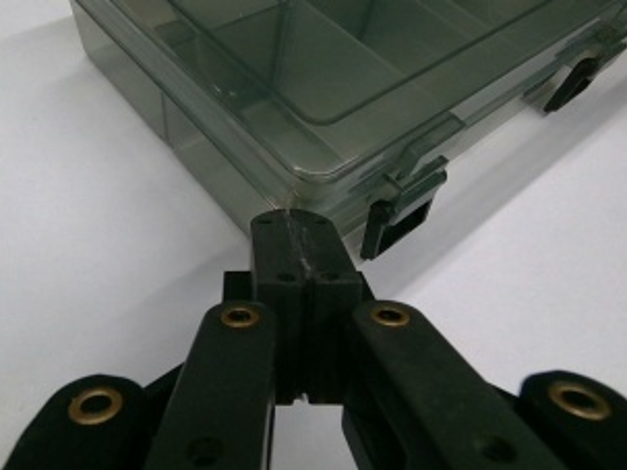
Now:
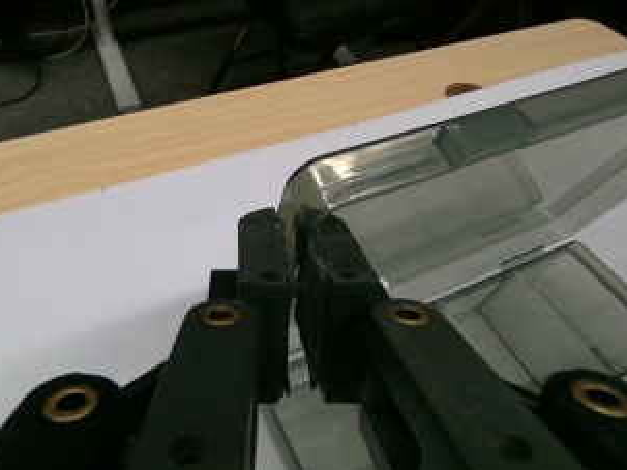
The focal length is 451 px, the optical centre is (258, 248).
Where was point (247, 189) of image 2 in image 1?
out of view
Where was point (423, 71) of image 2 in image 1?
out of view
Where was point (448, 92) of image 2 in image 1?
out of view
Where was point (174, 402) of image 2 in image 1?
on the gripper
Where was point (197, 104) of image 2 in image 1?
out of view
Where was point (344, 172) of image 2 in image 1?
moved
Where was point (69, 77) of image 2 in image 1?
out of view
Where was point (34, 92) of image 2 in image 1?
out of view
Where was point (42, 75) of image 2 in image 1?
out of view
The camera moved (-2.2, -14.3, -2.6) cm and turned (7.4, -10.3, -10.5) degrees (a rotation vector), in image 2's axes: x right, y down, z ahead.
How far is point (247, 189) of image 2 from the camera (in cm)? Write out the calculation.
In image 1: out of view, so can't triangulate
Depth by eye ≈ 31.4 cm
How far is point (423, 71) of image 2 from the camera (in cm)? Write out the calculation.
In image 1: out of view, so can't triangulate
Depth by eye ≈ 45.0 cm
